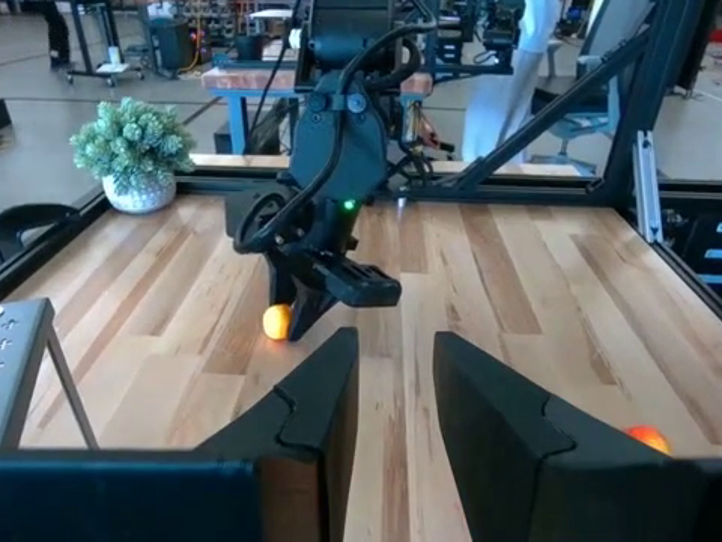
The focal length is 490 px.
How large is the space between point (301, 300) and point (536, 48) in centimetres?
150.9

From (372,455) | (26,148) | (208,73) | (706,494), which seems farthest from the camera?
(26,148)

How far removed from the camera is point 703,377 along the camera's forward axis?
1.357 feet

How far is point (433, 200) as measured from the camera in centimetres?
72.6

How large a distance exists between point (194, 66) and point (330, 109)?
5764 millimetres

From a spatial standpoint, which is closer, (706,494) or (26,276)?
(706,494)

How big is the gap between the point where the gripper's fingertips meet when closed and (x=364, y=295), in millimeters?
244

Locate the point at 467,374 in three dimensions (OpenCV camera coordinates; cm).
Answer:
(1.8, 1.7, 8.3)

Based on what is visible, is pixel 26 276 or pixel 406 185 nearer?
pixel 26 276

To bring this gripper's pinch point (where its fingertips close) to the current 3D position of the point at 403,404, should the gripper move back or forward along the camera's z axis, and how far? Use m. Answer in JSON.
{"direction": "forward", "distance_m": 0.272}

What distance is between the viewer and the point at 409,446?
1.139 feet

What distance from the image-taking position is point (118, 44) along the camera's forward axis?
5034mm

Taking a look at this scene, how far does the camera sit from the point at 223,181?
0.736 metres

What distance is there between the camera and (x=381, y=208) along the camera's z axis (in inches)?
27.68

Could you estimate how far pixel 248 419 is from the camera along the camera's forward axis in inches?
2.61

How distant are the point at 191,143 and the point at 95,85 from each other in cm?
540.6

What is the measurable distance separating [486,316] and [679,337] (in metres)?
0.178

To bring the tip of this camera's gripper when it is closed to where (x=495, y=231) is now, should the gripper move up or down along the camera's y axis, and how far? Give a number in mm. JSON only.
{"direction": "up", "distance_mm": 72}

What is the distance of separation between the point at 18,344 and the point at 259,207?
18.1cm

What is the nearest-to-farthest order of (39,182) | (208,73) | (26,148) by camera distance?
(208,73), (39,182), (26,148)

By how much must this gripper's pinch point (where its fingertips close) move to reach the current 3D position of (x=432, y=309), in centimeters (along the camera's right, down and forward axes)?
(6.4, 1.9, 38.4)

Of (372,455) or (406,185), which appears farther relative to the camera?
(406,185)

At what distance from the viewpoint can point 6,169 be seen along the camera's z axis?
3.315 meters

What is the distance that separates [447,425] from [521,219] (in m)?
0.628

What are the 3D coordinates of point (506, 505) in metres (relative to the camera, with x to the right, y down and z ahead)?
(0.021, 0.033, 0.069)

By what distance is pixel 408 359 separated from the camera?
16.83 inches

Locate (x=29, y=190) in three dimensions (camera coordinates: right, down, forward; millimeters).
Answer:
(-2099, -509, 3017)
